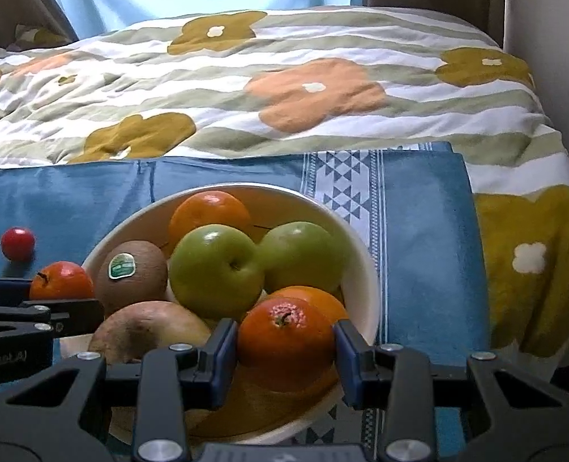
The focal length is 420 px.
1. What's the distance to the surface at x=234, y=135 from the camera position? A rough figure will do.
approx. 76cm
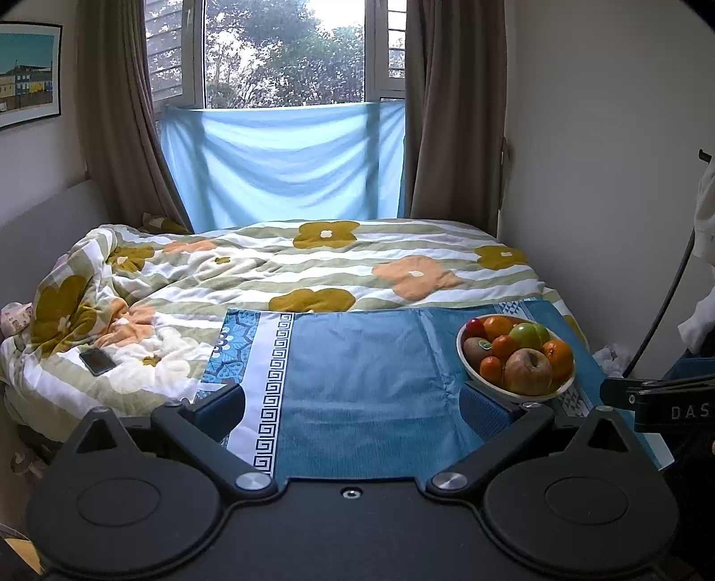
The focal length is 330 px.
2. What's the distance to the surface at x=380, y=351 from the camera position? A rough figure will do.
approx. 53cm
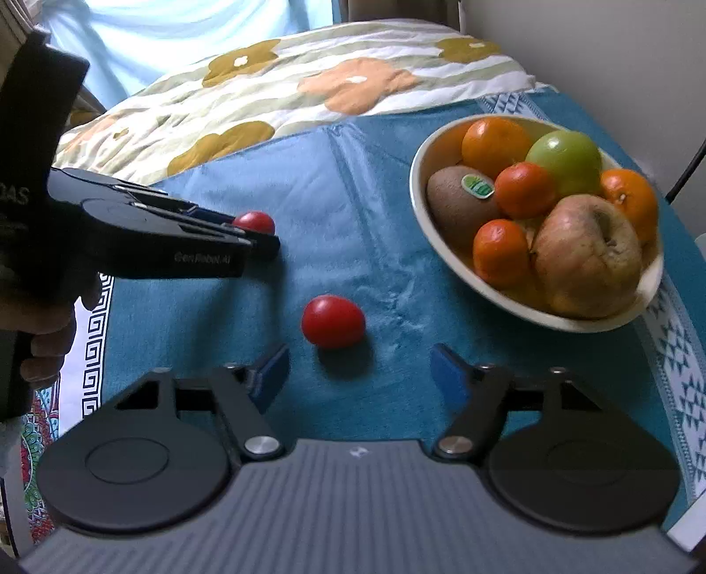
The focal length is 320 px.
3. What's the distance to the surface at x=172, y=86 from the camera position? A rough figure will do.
approx. 88cm
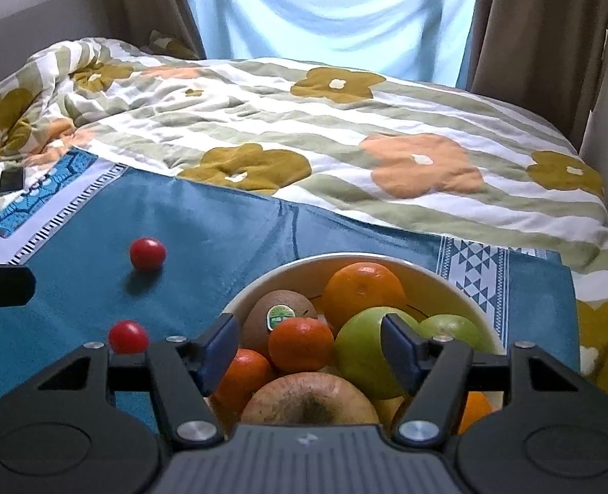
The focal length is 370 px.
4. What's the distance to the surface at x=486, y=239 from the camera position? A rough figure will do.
approx. 64cm
